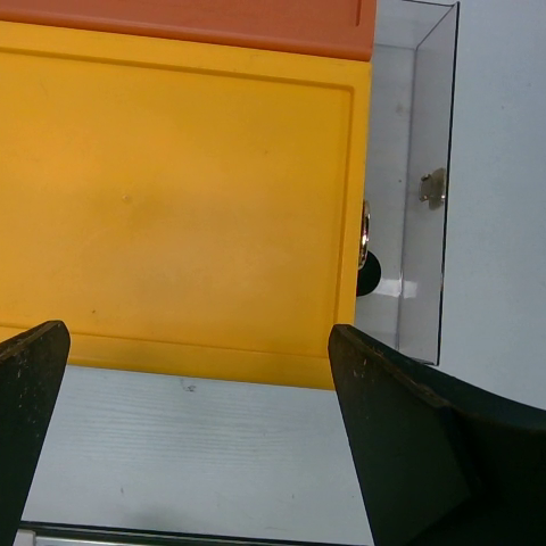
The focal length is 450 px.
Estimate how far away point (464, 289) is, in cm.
44.7
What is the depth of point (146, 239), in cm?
21.3
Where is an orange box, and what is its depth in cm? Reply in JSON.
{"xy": [312, 27], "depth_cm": 21.9}
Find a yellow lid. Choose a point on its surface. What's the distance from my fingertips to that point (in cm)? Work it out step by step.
Where the fingertips would meet: at (199, 330), depth ≈ 14.9 cm
Yellow lid: at (155, 193), depth ≈ 21.4 cm
Ahead = object depth - fingertip depth = 21.4 - 14.9 = 6.5 cm
Right of the fingertips ≈ -2.4 cm
Down from the fingertips ≈ -5.9 cm
Distance = √(ahead² + right² + down²) = √(6.5² + (-2.4)² + (-5.9)²) = 9.1 cm
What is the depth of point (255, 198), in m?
0.215
